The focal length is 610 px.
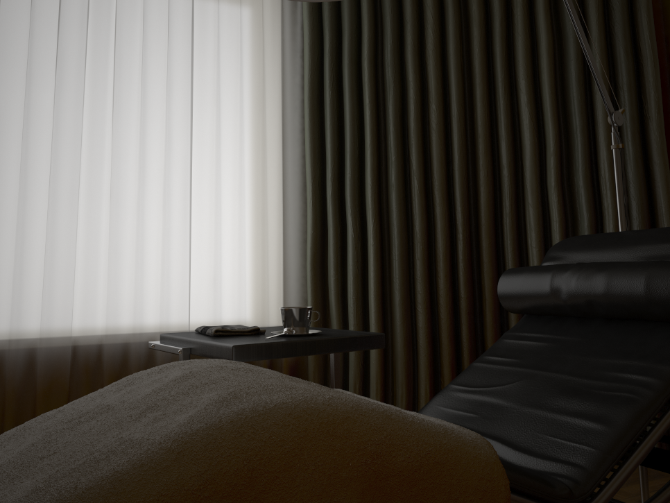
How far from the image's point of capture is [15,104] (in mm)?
2354

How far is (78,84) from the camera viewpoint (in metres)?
2.44

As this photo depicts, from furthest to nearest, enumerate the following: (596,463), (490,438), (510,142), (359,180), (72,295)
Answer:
1. (359,180)
2. (510,142)
3. (72,295)
4. (490,438)
5. (596,463)

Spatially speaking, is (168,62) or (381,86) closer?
(168,62)

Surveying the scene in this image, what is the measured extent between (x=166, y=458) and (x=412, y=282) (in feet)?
6.53

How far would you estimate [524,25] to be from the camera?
254cm

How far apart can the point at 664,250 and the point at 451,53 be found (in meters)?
1.46

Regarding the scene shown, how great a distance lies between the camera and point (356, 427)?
2.87 feet

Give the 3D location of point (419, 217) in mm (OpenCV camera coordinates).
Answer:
(360, -146, 2616)

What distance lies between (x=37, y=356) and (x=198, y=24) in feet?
5.10

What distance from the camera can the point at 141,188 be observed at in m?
2.52

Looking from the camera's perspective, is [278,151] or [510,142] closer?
[510,142]

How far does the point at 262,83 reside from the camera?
9.19 feet

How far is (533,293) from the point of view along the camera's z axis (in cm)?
163

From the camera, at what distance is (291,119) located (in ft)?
9.43

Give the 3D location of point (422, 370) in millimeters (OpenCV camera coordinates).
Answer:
(359, 486, 2582)

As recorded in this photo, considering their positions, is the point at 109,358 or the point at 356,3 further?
the point at 356,3

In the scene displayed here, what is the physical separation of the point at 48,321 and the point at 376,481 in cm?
186

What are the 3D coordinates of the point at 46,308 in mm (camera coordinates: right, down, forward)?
(-1096, 214, 2339)

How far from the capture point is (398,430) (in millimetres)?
912

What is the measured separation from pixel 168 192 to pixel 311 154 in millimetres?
663

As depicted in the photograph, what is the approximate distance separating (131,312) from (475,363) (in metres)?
1.47

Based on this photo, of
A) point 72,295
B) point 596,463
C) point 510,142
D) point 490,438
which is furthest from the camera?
point 510,142
